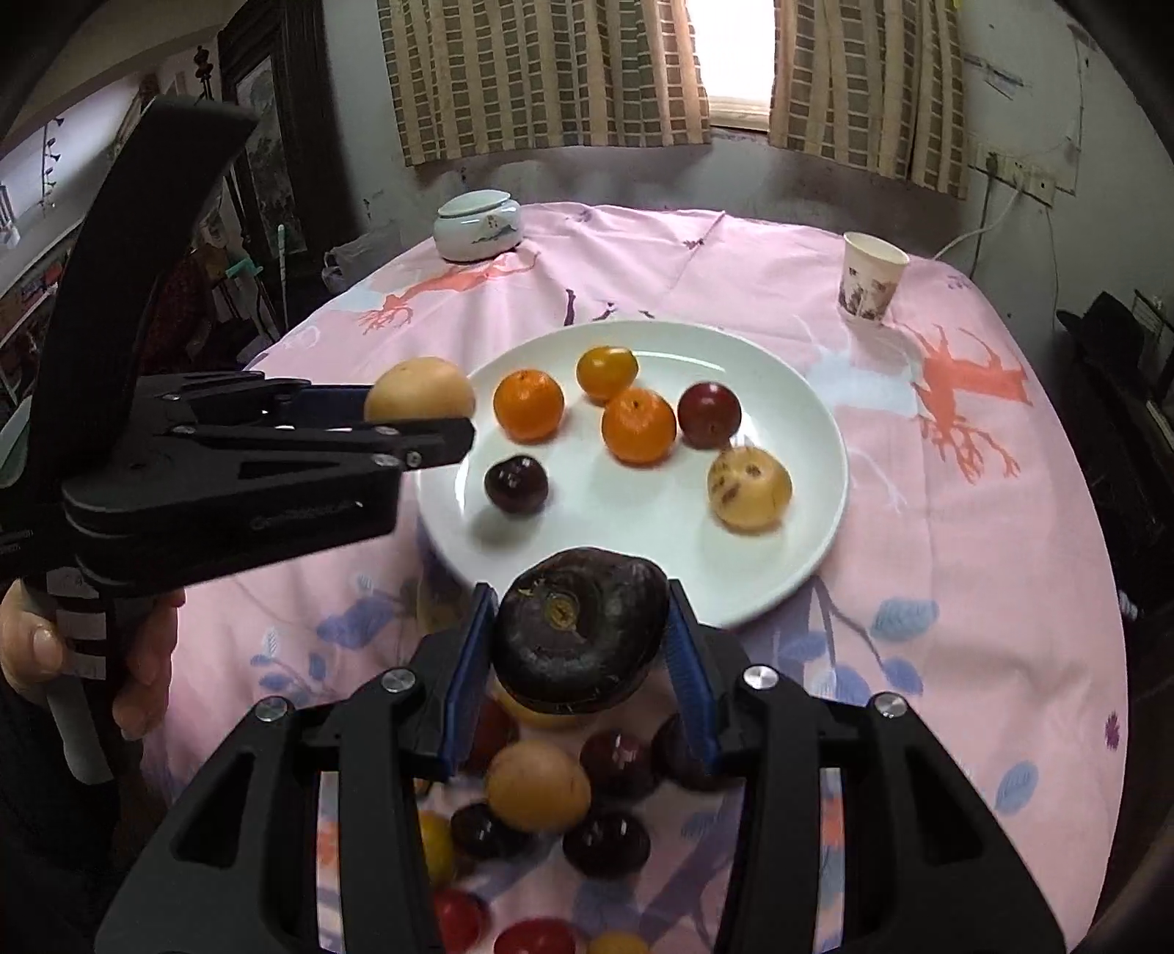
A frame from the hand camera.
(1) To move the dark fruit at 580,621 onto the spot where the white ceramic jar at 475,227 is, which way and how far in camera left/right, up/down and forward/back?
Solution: left 14.6 cm, up 38.5 cm, forward 42.8 cm
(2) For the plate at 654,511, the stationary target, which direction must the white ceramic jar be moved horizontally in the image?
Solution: right
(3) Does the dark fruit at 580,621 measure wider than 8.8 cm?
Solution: no
